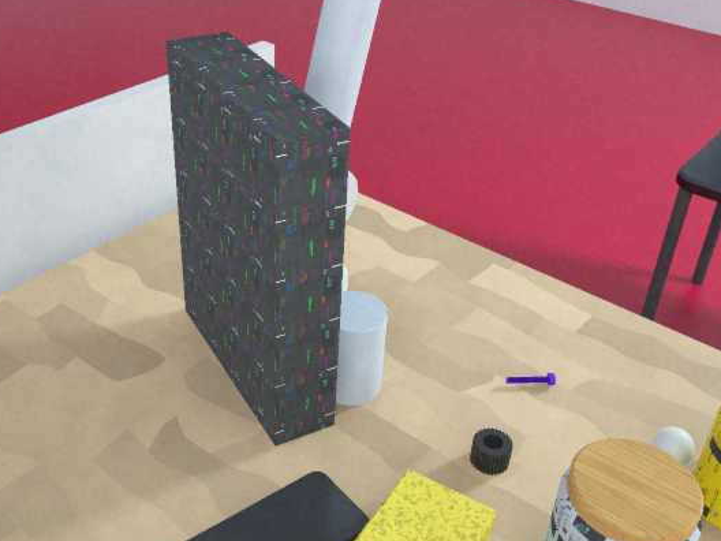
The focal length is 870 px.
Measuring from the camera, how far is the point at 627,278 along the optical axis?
7.428 ft

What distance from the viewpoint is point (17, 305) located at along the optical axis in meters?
0.859

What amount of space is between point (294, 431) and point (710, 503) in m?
0.328

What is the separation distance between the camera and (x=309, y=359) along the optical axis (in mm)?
688

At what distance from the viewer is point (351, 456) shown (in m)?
0.719

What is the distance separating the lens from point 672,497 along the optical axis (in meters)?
0.549

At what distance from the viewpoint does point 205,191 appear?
71.6 cm

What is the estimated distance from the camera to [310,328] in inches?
26.40

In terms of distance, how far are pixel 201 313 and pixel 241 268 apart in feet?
0.491

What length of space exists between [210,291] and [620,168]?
2.239 meters

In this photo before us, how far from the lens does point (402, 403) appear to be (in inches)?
30.52

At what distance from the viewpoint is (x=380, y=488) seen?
69.3 centimetres

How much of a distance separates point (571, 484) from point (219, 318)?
35.0 cm

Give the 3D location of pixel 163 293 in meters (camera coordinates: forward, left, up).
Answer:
(0.890, 0.205, -0.023)

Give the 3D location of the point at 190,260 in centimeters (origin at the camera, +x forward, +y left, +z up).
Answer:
(80.5, 15.9, 1.0)

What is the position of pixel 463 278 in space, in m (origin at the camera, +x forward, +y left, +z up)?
(0.943, -0.111, -0.008)
